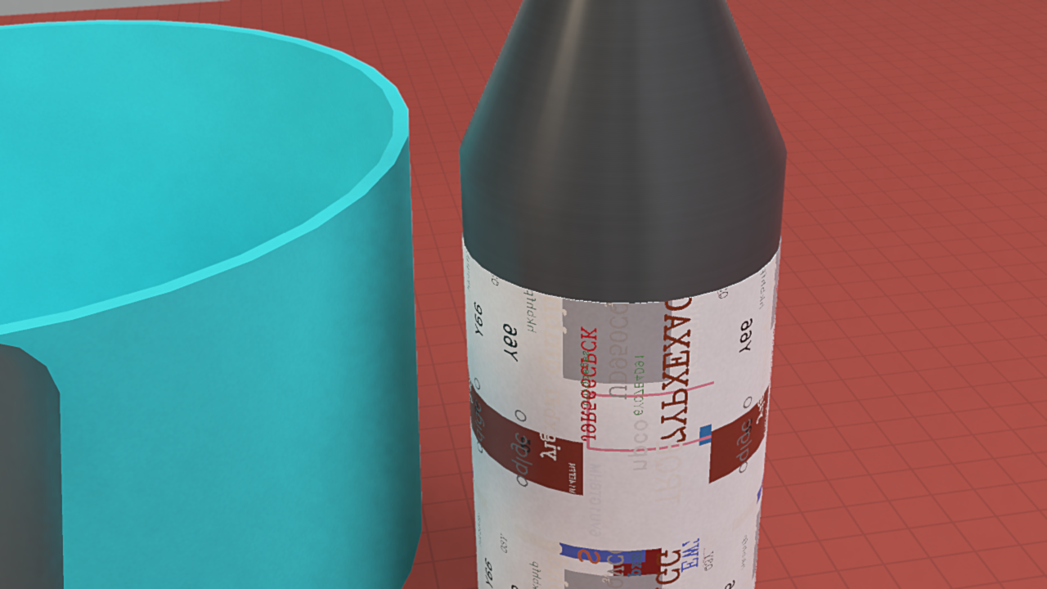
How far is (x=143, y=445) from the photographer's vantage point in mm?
209

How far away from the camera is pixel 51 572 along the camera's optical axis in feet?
0.45

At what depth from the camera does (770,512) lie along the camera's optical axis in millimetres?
305

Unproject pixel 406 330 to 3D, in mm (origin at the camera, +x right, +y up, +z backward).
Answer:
(-23, -7, -268)

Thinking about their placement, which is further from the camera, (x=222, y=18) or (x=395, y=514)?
(x=222, y=18)

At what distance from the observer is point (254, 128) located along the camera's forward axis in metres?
0.33

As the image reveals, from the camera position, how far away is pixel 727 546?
233mm

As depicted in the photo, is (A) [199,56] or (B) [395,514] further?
(A) [199,56]

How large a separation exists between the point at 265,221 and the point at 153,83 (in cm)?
4.4

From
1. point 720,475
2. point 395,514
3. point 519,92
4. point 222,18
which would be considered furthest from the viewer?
point 222,18

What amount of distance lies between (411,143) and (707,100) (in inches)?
13.01

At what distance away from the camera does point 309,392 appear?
0.758 ft

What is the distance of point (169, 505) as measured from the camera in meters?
0.22

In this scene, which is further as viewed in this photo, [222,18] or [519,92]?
[222,18]

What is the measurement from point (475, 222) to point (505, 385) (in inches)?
1.09

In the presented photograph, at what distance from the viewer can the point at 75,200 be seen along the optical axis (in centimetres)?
35.2

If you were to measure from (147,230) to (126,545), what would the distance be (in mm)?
157

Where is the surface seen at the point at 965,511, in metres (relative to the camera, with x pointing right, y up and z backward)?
(0.101, -0.050, -0.304)

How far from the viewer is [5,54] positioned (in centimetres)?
33.2

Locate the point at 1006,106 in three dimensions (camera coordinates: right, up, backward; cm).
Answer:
(19.7, 7.6, -54.3)

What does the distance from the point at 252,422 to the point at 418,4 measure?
1.668ft

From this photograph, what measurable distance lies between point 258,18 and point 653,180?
526mm

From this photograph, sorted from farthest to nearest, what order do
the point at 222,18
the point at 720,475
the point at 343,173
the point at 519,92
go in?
the point at 222,18
the point at 343,173
the point at 720,475
the point at 519,92
